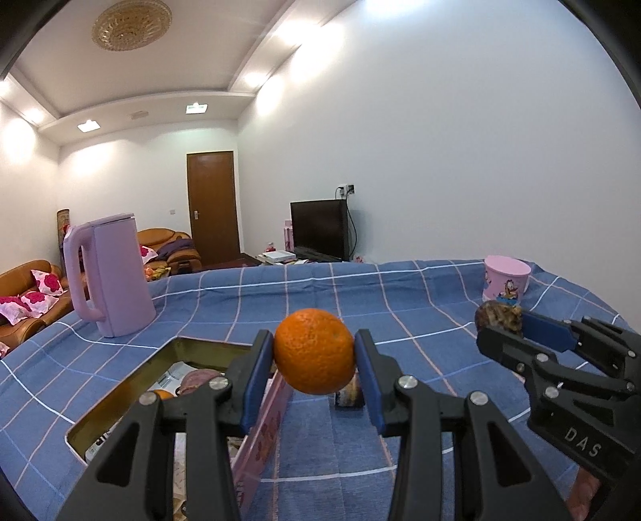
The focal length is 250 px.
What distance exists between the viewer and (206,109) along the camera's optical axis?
310.0 cm

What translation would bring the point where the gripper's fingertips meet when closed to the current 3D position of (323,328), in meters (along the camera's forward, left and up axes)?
(-0.019, -0.005, 0.009)

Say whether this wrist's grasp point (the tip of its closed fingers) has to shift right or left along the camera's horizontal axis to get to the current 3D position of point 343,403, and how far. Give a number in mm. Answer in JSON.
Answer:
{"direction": "right", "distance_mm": 28}

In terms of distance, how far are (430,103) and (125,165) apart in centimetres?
435.5

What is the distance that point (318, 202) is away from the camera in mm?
1842

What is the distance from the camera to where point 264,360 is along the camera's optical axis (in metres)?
0.095

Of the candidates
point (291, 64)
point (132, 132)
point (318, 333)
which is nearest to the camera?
point (318, 333)

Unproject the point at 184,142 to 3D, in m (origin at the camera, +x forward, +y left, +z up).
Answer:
(3.419, 2.263, 2.323)

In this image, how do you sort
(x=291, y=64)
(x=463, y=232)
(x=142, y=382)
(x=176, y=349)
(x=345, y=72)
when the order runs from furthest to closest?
1. (x=291, y=64)
2. (x=345, y=72)
3. (x=463, y=232)
4. (x=176, y=349)
5. (x=142, y=382)

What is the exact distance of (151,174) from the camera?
3.219 m

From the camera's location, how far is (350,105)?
148.6cm

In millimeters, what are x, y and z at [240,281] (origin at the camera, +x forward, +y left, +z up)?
(459, 142, -14)

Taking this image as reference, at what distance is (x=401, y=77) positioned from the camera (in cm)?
105.8

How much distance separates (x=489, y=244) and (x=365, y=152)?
1.016 meters

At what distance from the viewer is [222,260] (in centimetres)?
428.8

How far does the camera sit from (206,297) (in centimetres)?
44.6

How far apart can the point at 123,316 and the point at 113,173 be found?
14.040 feet

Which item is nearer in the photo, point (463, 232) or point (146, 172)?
point (463, 232)

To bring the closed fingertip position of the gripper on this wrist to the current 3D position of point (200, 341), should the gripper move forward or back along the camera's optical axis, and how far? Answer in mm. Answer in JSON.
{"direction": "forward", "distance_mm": 124}

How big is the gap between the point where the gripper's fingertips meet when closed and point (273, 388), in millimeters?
87

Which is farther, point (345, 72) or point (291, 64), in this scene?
point (291, 64)

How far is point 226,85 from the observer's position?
263.3 cm

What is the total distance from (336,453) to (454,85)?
4.834 ft

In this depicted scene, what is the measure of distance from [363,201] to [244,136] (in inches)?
119.85

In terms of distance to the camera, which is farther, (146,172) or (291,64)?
(146,172)

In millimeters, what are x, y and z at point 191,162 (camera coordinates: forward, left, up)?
(3590, 2135, 1956)

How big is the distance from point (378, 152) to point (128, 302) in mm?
1547
